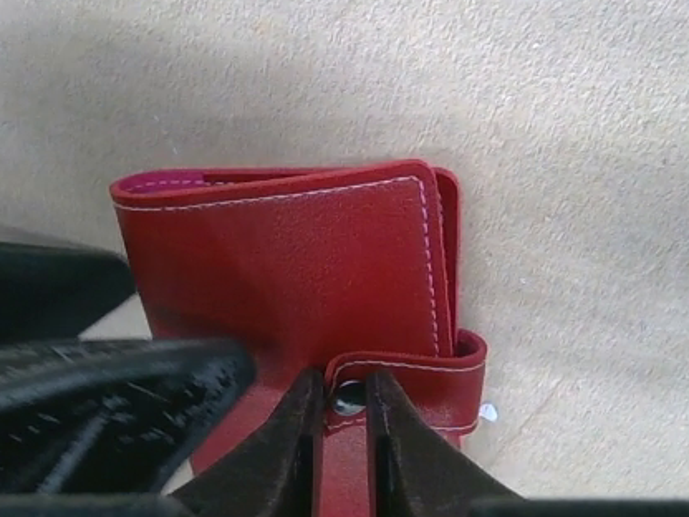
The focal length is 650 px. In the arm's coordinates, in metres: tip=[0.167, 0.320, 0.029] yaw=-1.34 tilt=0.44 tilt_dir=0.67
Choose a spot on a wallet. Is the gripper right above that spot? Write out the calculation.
Wallet: at (323, 265)
Spot straight below the gripper: (361, 338)
Error right in the picture ≈ -0.005 m
Error up in the picture ≈ 0.029 m
Picture right, in the arm's axes = (cos(yaw), sin(yaw)) = (cos(-1.34), sin(-1.34)) = (0.229, -0.973)
Picture up, in the arm's axes = (-sin(yaw), cos(yaw)) = (0.973, 0.229)
Move = error right × picture right + error up × picture up = -0.005 × (0.229, -0.973) + 0.029 × (0.973, 0.229) = (0.027, 0.012) m
New position = tip + move = (0.167, 0.320) + (0.027, 0.012) = (0.194, 0.332) m
Length of the move = √(0.027² + 0.012²) = 0.030 m
Lined up (within 0.02 m)? 0.030 ≥ 0.02, so no
